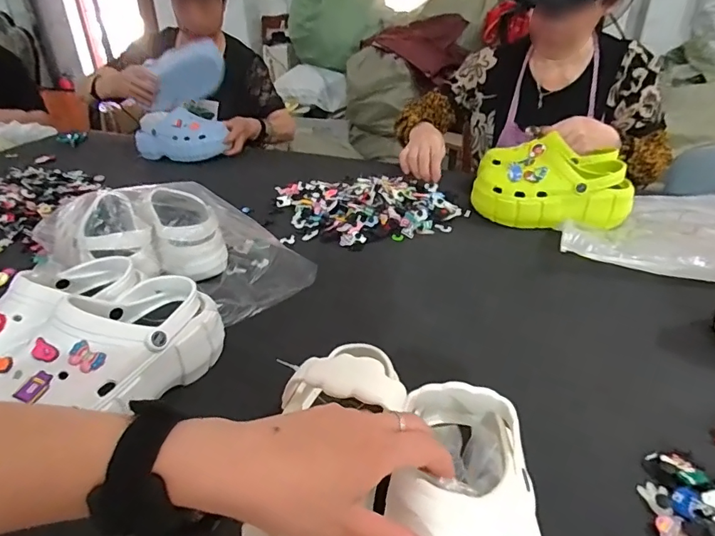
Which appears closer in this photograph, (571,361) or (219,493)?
(219,493)

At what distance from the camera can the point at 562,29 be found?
0.951 m

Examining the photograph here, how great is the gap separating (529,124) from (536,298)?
0.622 metres

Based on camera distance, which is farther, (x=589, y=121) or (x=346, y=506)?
(x=589, y=121)

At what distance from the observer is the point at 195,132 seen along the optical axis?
113.7 centimetres

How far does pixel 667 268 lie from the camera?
26.29 inches

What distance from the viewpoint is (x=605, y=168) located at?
0.805 metres

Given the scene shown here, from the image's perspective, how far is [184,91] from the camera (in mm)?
1170

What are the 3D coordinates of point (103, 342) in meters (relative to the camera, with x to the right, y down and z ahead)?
(-0.248, 0.072, 0.444)

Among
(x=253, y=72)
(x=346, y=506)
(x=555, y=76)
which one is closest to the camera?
(x=346, y=506)

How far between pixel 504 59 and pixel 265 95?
706mm

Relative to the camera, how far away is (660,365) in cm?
53.0

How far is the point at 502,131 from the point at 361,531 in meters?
1.070

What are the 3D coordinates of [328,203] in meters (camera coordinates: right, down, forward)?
(-0.057, -0.122, 0.886)

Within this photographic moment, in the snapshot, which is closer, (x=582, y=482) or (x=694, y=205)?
(x=582, y=482)

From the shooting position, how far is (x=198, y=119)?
111.9cm

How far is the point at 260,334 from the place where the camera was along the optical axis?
1.984 feet

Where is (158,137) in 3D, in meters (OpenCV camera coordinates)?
(-0.513, -0.336, 1.179)

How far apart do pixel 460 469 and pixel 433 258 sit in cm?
46.0

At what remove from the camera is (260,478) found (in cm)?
22.8

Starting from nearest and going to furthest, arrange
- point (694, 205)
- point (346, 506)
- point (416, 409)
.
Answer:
1. point (346, 506)
2. point (416, 409)
3. point (694, 205)

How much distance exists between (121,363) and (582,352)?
49.8 centimetres

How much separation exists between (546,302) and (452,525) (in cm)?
42.3
